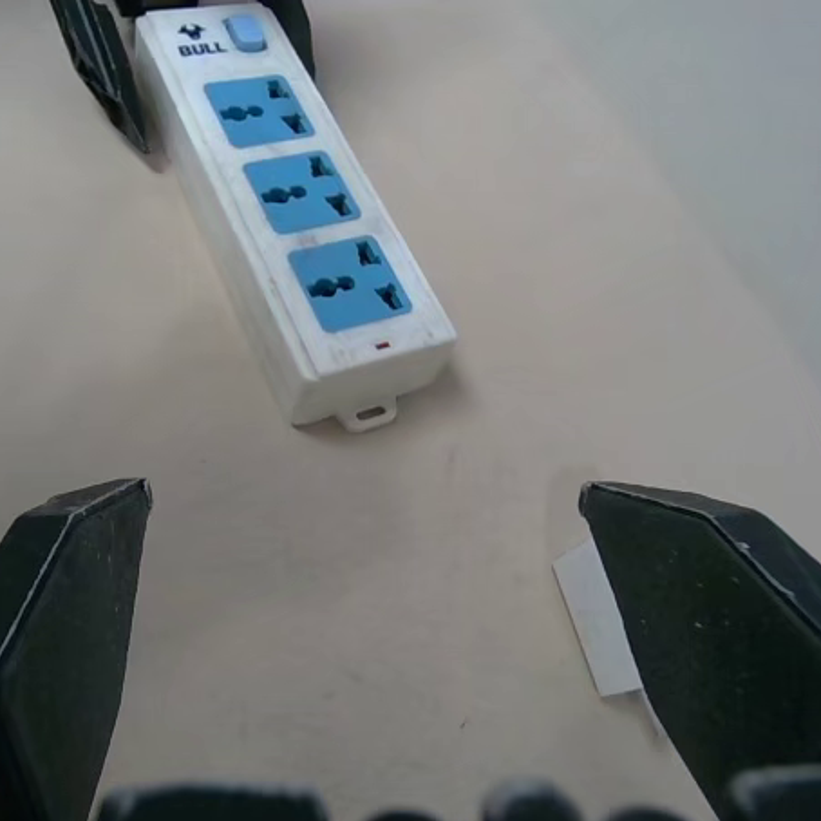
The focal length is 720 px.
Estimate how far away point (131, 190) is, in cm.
27.8
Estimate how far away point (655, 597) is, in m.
0.085
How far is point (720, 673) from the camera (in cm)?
7.3
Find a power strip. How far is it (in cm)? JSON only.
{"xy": [346, 324], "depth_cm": 23.1}
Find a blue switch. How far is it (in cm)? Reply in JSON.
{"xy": [245, 28], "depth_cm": 27.9}
